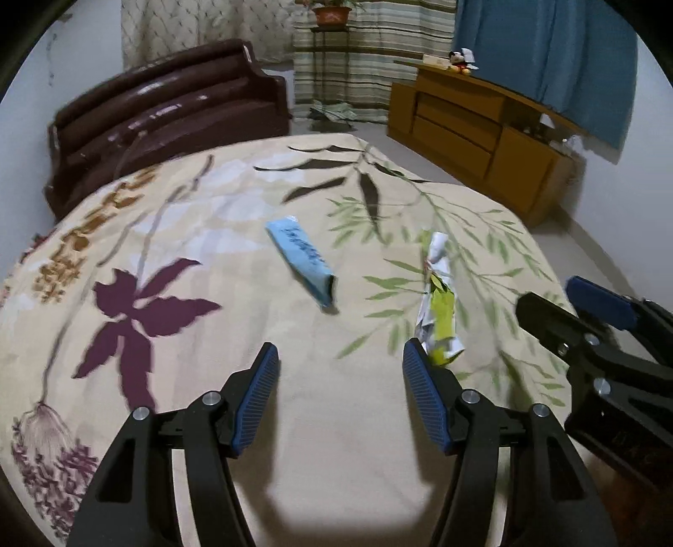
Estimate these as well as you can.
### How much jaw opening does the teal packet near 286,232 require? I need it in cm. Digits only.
1.8

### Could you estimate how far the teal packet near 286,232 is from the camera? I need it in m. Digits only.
0.171

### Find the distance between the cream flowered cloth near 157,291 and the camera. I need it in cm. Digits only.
14.2

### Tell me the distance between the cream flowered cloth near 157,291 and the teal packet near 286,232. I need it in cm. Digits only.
9.9

